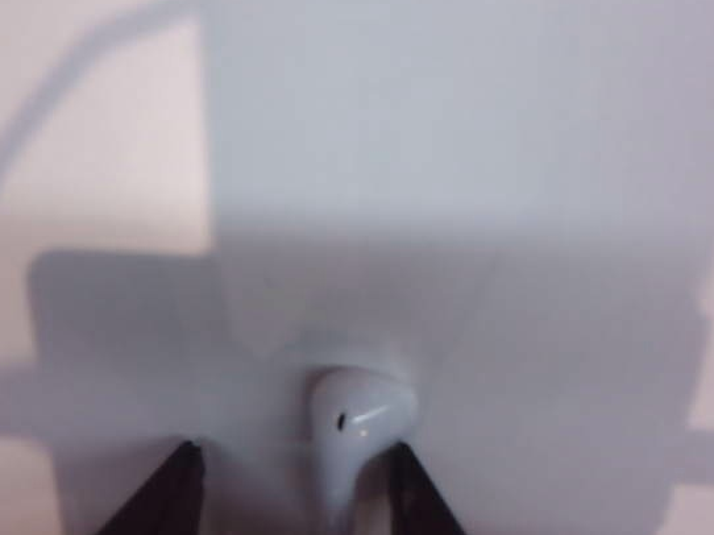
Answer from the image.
Checking: how far is the loose earphone located at column 356, row 428 from my camera right now? Measure in millimeters. Leave out the unit.
Answer: 90
Move the end effector until it points at the loose earphone located at column 356, row 428 — how far in each direction, sideways and vertical? Measure in millimeters. Leave out the unit. Use signs: + is right and up.
Answer: +9, +10
